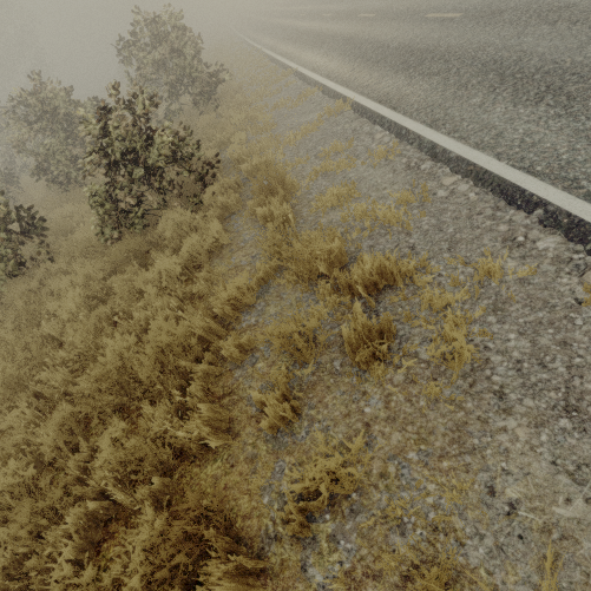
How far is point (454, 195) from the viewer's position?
16.0ft

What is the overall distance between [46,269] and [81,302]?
3.40 metres

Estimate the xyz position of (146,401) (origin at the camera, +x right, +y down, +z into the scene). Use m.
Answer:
(-1.61, 1.14, 3.97)

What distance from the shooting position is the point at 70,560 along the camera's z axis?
307cm

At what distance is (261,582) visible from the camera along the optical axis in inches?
102

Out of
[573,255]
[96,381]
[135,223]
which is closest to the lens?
[573,255]

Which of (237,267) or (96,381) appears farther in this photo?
(237,267)

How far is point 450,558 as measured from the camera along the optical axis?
2.30 metres

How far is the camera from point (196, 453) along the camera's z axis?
11.5ft

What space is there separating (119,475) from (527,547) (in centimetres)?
307

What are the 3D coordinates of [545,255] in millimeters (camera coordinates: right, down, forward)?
(2314, -378, 3681)

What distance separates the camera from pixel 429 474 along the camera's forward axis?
2656mm

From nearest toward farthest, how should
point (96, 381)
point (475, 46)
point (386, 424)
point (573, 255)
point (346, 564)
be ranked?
point (346, 564), point (386, 424), point (573, 255), point (96, 381), point (475, 46)

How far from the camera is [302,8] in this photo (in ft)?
89.1

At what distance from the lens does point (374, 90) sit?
8416 millimetres

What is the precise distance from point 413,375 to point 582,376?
111 centimetres

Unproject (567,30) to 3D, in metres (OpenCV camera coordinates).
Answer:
(4.60, -4.52, 6.71)

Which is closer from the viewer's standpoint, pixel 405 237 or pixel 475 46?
pixel 405 237

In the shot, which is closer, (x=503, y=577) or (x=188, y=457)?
(x=503, y=577)

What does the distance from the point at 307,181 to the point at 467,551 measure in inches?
221

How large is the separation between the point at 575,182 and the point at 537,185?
1.04 feet

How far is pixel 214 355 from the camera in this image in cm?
441
